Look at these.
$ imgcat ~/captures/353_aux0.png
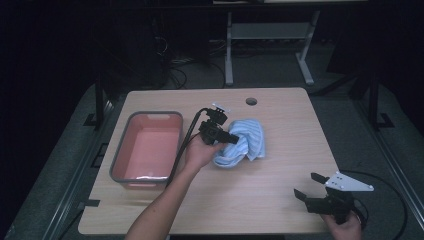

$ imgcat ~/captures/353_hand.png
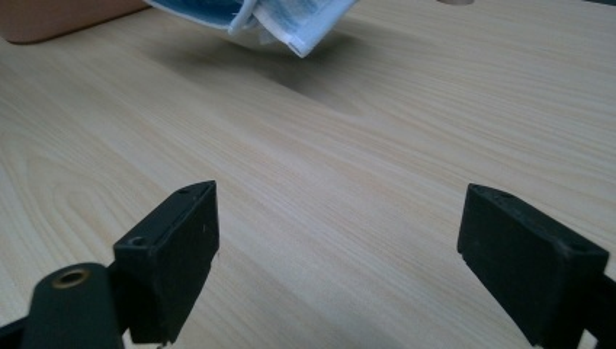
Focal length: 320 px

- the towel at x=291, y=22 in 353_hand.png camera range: 0.20 meters
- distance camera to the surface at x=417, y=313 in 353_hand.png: 0.13 meters
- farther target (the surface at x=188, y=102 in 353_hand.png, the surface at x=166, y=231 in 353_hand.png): the surface at x=188, y=102 in 353_hand.png
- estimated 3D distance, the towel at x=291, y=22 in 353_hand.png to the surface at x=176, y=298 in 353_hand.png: 0.18 meters
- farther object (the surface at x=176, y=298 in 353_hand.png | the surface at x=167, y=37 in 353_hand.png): the surface at x=167, y=37 in 353_hand.png
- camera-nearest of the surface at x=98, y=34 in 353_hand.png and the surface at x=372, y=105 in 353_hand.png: the surface at x=372, y=105 in 353_hand.png
